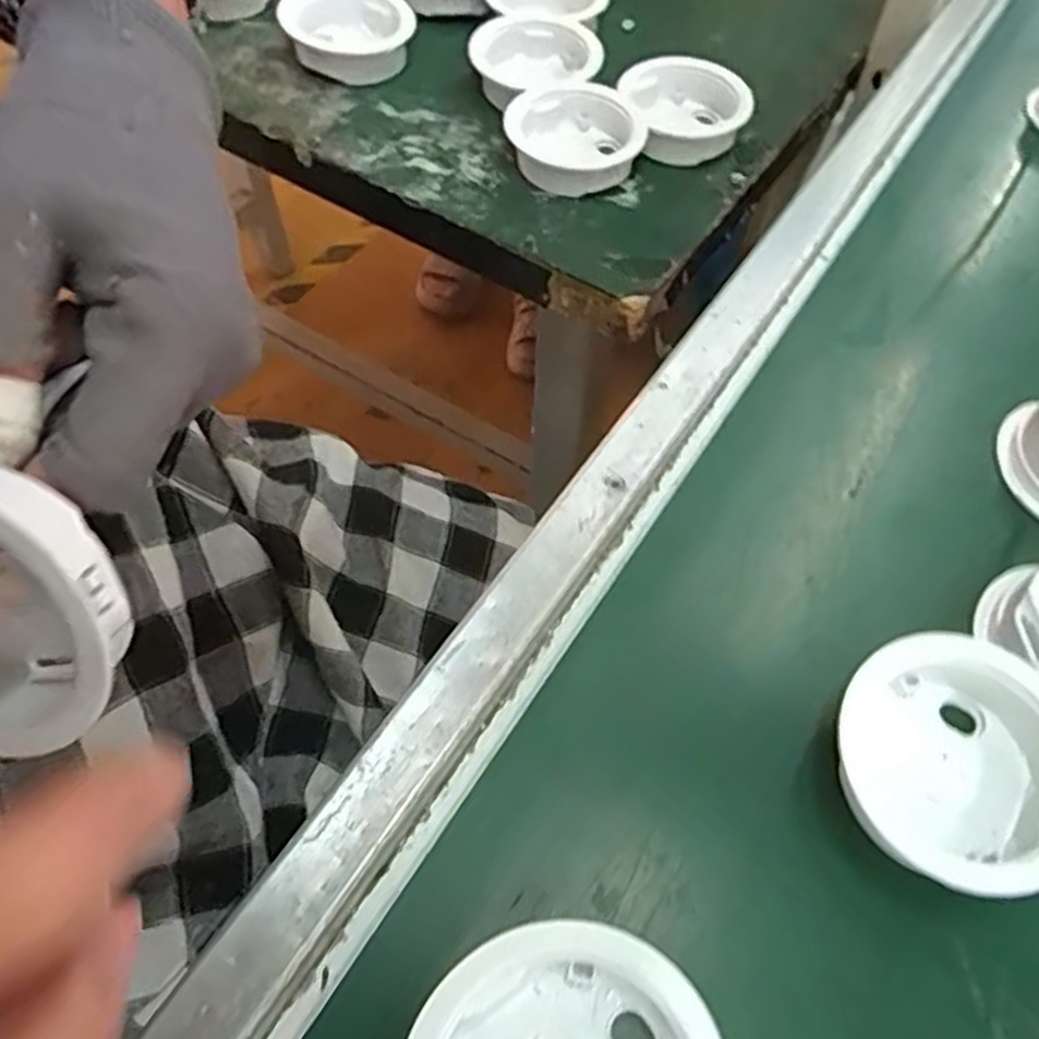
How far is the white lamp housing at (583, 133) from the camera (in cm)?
42.7
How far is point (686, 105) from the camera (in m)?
0.44
